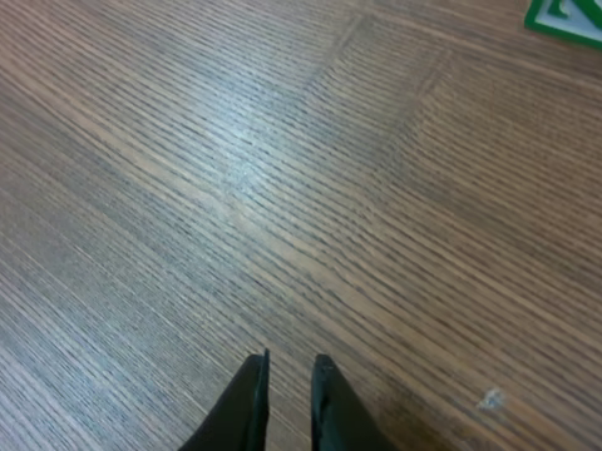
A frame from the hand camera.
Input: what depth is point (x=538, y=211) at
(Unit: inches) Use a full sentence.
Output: The z-distance from the camera to point (x=538, y=211) is 4.9 in.
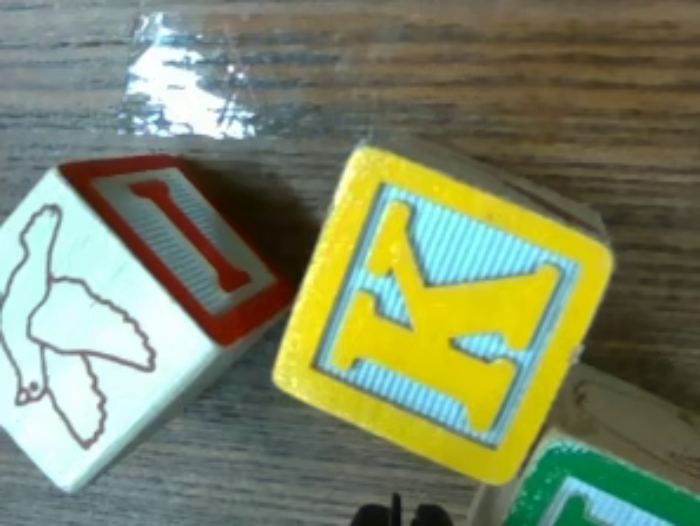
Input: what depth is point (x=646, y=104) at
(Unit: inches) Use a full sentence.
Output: The z-distance from the camera to point (x=646, y=104) is 3.9 in.
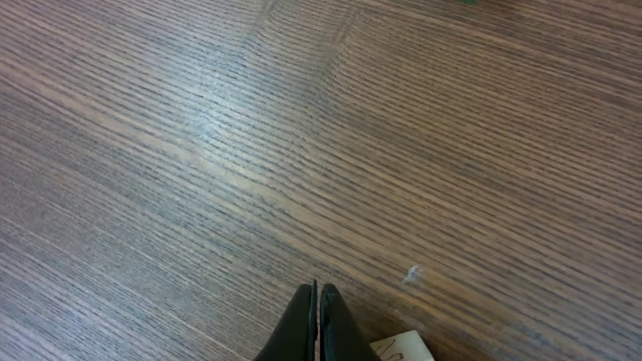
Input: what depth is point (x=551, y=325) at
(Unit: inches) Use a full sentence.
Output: The z-distance from the camera to point (x=551, y=325) is 4.3 in.
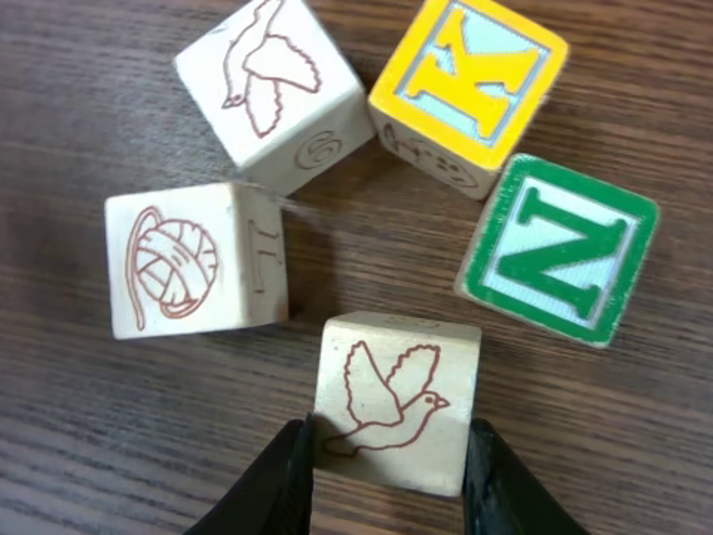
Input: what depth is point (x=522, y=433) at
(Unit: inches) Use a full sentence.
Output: The z-distance from the camera to point (x=522, y=433) is 4.5 in.
